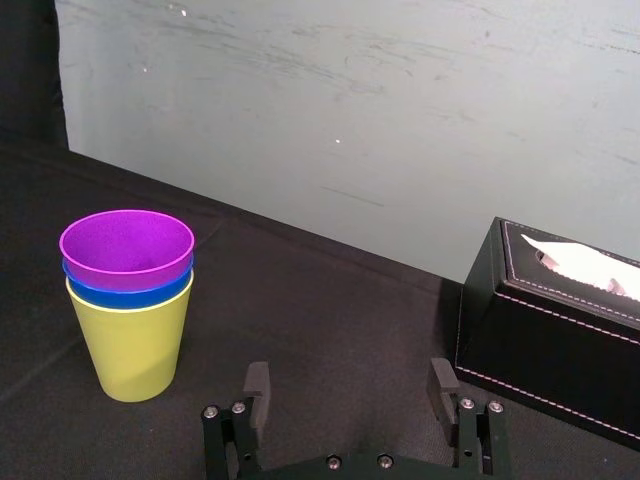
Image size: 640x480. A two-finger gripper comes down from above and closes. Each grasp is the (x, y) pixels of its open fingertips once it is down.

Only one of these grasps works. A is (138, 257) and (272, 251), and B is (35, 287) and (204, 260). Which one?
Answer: B

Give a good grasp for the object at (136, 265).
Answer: [[42, 290], [211, 276]]

